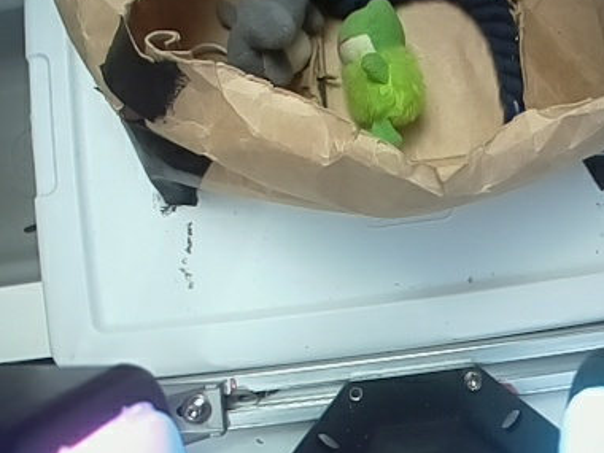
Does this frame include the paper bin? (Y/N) Y.
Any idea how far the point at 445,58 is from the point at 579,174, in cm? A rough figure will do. 10 centimetres.
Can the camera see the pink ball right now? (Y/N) N.
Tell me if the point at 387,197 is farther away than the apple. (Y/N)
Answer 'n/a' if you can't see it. n/a
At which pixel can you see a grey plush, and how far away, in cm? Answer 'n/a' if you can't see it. 278,15, 23 centimetres
